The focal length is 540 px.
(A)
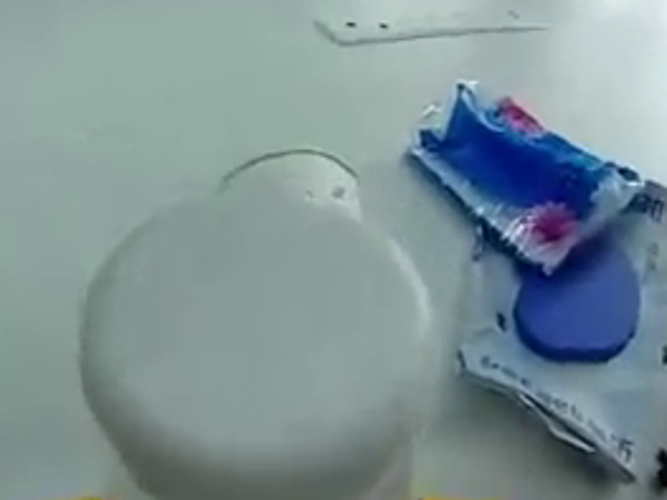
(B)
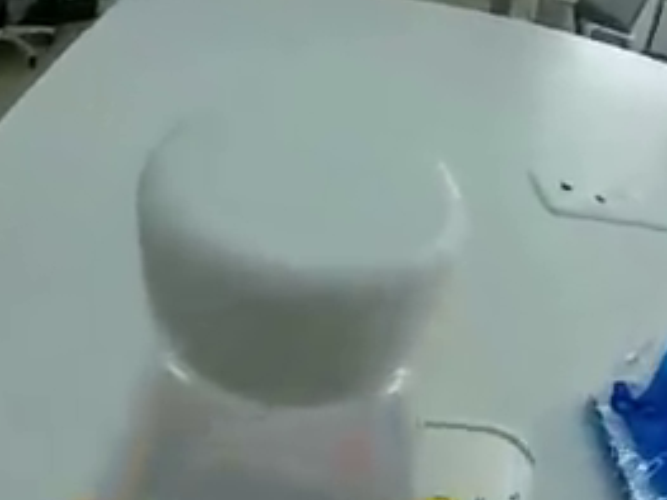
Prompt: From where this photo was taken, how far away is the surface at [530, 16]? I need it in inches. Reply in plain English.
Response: It's roughly 119.0 in from the lens.

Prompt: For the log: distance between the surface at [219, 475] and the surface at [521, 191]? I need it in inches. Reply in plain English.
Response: About 14.9 in, straight-line.

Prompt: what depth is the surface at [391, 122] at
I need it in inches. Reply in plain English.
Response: Approximately 17.8 in.

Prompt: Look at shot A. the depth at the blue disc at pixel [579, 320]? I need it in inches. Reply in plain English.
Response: It's roughly 10.1 in from the lens.

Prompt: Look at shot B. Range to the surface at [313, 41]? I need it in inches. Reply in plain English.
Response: It's about 23.3 in away.

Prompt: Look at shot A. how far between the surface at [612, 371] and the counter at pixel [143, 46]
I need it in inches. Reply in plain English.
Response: Best guess: 17.7 in.

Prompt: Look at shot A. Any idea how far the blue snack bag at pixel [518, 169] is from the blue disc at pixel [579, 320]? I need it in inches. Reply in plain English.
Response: 3.8 in

